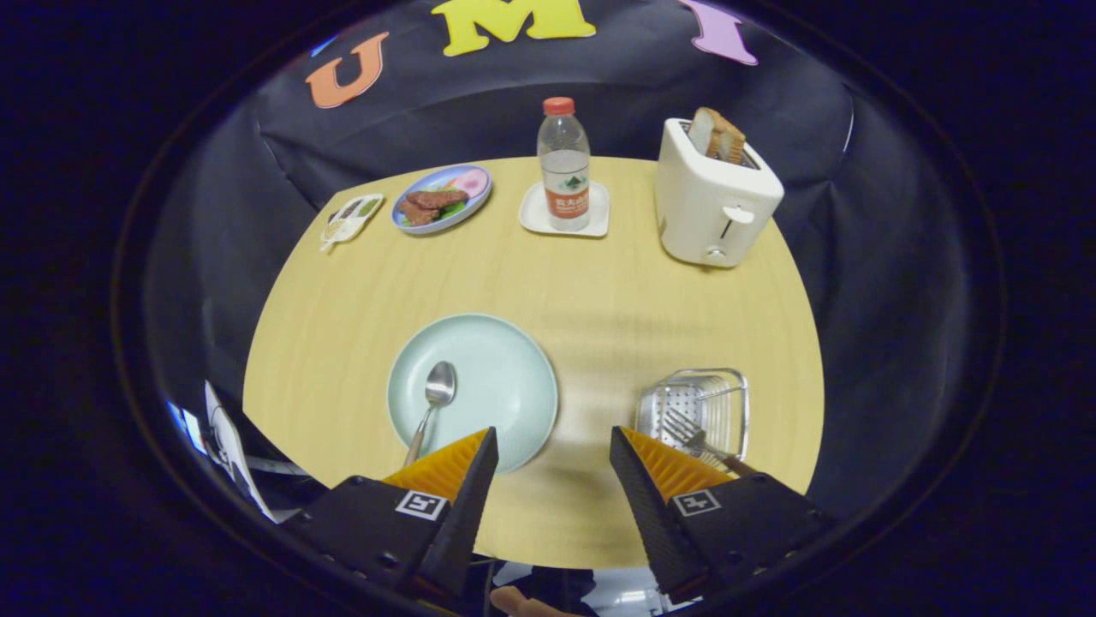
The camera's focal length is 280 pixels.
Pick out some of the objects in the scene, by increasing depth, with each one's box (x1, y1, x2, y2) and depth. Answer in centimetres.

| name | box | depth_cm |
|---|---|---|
| plastic water bottle | [537, 97, 590, 231] | 24.5 |
| metal fork | [662, 405, 756, 476] | 24.5 |
| white toaster | [655, 118, 783, 267] | 24.5 |
| metal wire basket | [634, 368, 749, 467] | 25.4 |
| metal spoon | [404, 361, 456, 466] | 28.4 |
| light green plate | [387, 314, 558, 473] | 28.9 |
| blue oval plate | [391, 165, 492, 235] | 39.0 |
| brown meat piece | [398, 199, 439, 226] | 40.6 |
| white square plate | [519, 182, 610, 237] | 41.1 |
| brown meat piece | [406, 189, 469, 210] | 41.4 |

